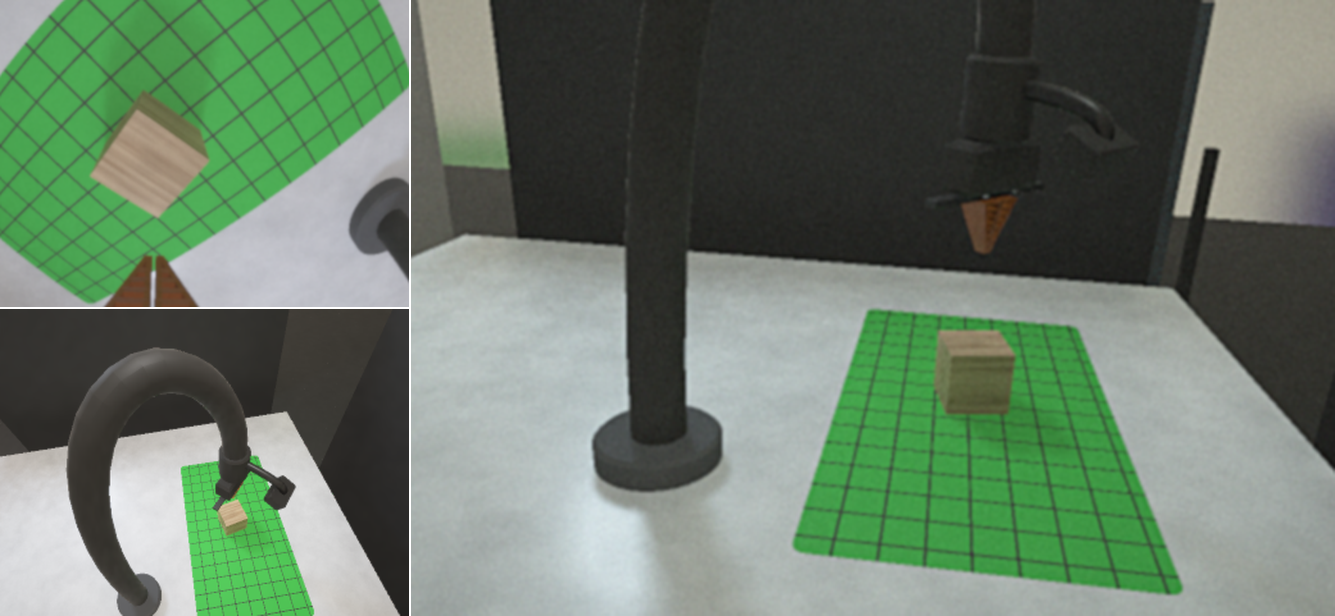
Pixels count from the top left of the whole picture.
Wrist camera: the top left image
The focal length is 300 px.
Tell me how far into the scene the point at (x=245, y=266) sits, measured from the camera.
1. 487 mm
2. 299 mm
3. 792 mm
2. 299 mm

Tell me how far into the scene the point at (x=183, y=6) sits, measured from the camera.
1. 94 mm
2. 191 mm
2. 191 mm

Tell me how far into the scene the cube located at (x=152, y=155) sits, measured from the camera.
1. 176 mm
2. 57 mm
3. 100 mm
1. 176 mm

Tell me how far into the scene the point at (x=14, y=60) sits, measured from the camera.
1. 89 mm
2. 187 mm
2. 187 mm

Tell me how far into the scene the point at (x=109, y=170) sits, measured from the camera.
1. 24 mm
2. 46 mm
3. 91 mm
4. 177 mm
4. 177 mm

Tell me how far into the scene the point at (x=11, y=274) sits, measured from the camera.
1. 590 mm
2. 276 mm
2. 276 mm

